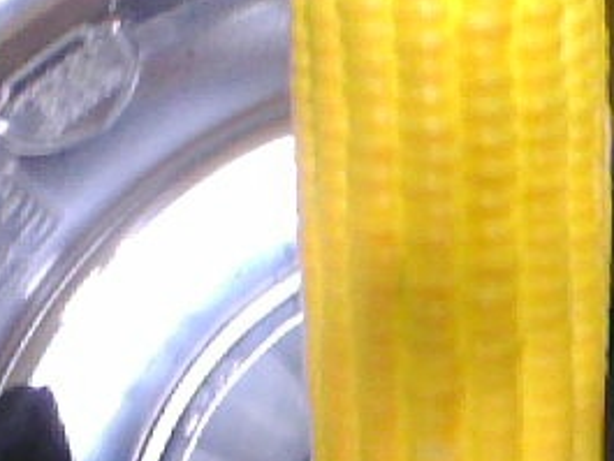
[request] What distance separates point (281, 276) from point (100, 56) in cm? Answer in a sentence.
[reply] The actual distance between point (281, 276) and point (100, 56) is close to 6.4 cm.
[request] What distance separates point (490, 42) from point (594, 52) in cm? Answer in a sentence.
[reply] The actual distance between point (490, 42) and point (594, 52) is close to 1.7 cm.
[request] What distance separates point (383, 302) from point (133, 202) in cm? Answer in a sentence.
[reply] The actual distance between point (383, 302) and point (133, 202) is close to 8.3 cm.
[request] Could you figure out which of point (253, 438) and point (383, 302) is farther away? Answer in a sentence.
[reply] Measured from the camera, the farther of point (253, 438) and point (383, 302) is point (253, 438).
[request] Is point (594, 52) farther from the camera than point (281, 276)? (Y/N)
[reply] N
